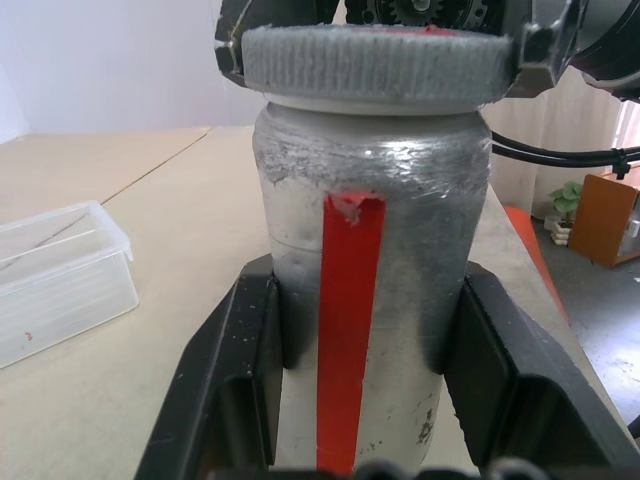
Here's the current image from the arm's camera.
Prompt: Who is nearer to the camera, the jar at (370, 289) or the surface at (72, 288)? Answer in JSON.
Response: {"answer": "jar at (370, 289)"}

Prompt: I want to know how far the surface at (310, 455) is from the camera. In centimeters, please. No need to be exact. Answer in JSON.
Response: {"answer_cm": 9}

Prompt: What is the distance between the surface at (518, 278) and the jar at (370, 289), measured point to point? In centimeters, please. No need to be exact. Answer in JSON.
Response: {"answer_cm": 20}

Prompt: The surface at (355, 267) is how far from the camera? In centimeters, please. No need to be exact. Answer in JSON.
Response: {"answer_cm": 6}

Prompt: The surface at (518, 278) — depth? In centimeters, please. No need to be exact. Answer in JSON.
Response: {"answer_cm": 23}

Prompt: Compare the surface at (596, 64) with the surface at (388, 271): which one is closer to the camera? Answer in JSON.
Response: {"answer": "surface at (388, 271)"}

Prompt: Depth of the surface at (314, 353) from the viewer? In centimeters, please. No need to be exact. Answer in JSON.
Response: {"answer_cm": 8}

